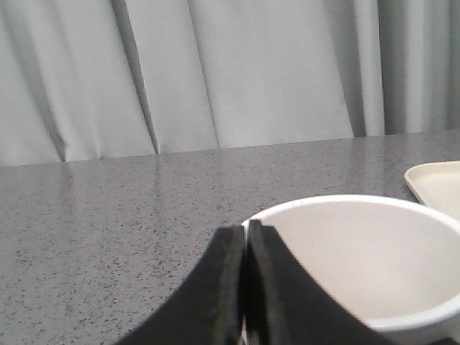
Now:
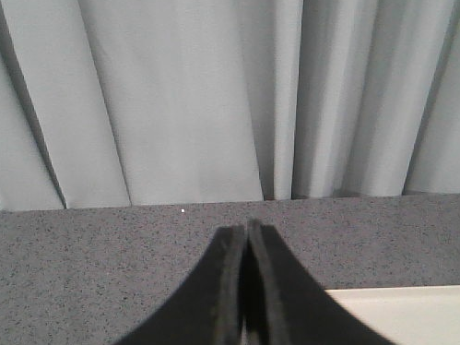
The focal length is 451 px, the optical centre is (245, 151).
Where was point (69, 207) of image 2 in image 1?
[161, 150]
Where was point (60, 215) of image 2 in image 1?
[152, 160]
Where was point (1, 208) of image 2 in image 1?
[99, 155]
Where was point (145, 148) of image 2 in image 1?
[231, 84]
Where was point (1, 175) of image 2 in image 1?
[102, 115]
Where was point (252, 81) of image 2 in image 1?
[330, 5]
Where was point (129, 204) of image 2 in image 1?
[217, 146]
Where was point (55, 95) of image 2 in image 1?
[152, 19]
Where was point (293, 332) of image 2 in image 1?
on the gripper
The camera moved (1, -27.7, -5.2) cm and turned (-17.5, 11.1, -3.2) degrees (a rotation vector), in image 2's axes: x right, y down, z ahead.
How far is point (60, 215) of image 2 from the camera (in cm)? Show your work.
In image 1: (152, 160)
Lens distortion: small
With the camera's turn undone = (152, 160) rotated by (17.5, -11.1, 3.2) degrees = (52, 6)
Shift in y = 6 - 215 = -209 px
Pixels from centre = 6 - 151 = -145 px
Depth = (focal length · move down - pixels from centre · move ahead) / shift = (451 · (-27.7) - (-145) · (-5.2)) / (-209) = (-12492.7 - 754) / (-209) = -13246.7 / (-209) = 63.4 cm
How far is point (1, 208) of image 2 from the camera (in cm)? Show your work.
In image 1: (99, 155)
Lens distortion: small
With the camera's turn undone = (99, 155) rotated by (17.5, -11.1, 3.2) degrees = (-13, -6)
Shift in y = -6 - 208 = -214 px
Pixels from centre = -6 - 151 = -157 px
Depth = (focal length · move down - pixels from centre · move ahead) / shift = (451 · (-27.7) - (-157) · (-5.2)) / (-214) = (-12492.7 - 816.4) / (-214) = -13309.1 / (-214) = 62.2 cm
